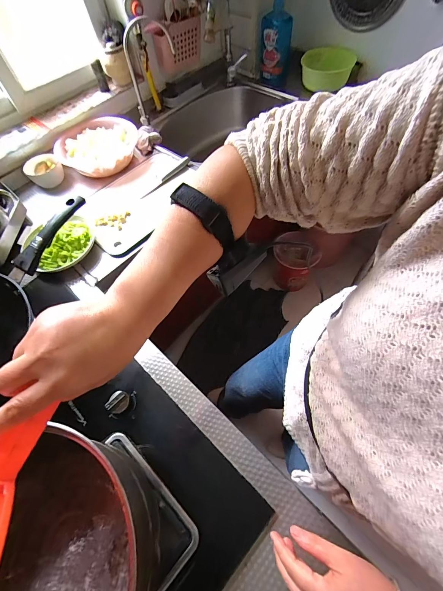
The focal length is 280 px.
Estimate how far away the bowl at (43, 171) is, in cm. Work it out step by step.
Edge pixels: (32, 157), (59, 185)
Real size ≈ 13.1 cm
Size in the image = √((59 - 32)² + (185 - 157)²) = 39 px
Distance from the camera = focal length · real size / size in the image = 280 · 13.1 / 39 = 94.1 cm
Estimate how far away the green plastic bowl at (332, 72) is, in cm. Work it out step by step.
Edge pixels: (300, 61), (356, 61)
Real size ≈ 22.2 cm
Size in the image = 356 - 300 = 56 px
Distance from the camera = focal length · real size / size in the image = 280 · 22.2 / 56 = 111.0 cm
